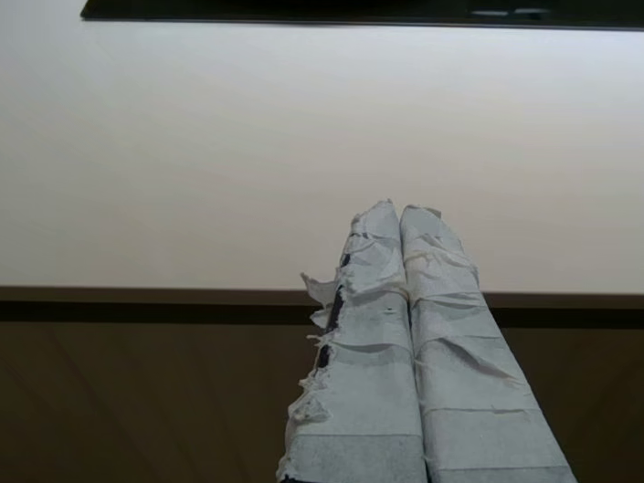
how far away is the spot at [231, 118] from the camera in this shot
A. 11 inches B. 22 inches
A

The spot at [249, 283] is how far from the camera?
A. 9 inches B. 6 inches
A

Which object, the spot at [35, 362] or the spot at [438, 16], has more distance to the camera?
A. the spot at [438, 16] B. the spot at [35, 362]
A

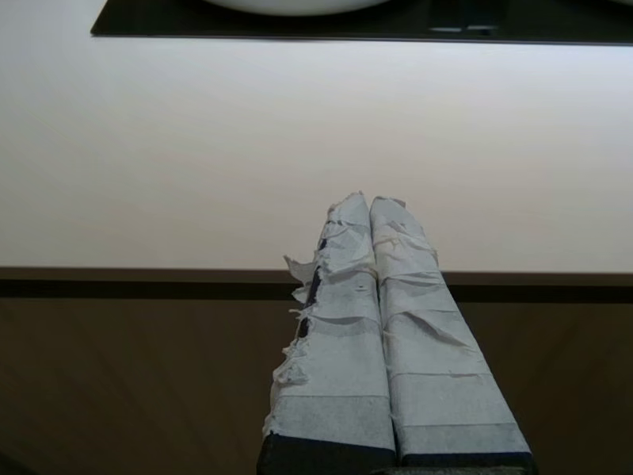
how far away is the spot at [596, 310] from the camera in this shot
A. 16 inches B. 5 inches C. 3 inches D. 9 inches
D

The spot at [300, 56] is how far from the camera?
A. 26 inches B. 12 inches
B

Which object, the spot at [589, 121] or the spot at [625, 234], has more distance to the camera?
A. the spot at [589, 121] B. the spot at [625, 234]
A

